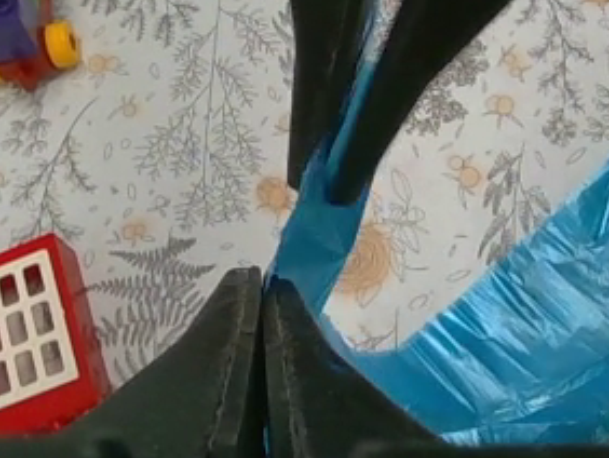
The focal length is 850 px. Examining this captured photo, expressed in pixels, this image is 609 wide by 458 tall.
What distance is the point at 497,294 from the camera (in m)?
0.429

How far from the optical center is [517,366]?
1.353 feet

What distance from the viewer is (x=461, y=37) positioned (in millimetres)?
123

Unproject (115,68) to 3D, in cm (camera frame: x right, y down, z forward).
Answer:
(-11.7, -10.0, 51.7)

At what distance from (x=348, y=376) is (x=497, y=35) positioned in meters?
0.425

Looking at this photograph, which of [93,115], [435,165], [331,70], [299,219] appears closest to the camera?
[331,70]

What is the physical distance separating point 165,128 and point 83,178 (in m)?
0.056

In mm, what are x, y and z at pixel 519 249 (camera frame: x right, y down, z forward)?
(109, 10, 437)

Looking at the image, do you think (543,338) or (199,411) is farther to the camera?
(543,338)

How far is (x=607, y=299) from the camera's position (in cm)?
42.0

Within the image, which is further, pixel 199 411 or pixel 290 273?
pixel 290 273

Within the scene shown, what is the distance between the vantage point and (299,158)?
0.511 feet

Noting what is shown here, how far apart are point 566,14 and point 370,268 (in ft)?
0.623

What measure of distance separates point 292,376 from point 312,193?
0.220 ft

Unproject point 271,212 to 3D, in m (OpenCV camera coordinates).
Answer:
(-0.019, -0.009, 0.467)

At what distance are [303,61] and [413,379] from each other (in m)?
0.304

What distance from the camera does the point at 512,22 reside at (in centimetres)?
49.0

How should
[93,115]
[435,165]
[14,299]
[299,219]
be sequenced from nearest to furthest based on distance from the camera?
[299,219]
[14,299]
[435,165]
[93,115]

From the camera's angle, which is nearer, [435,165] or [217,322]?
[217,322]

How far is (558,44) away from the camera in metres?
0.481

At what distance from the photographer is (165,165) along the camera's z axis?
48.7 centimetres

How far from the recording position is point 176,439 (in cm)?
7.8

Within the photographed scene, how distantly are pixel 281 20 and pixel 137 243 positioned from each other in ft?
0.531
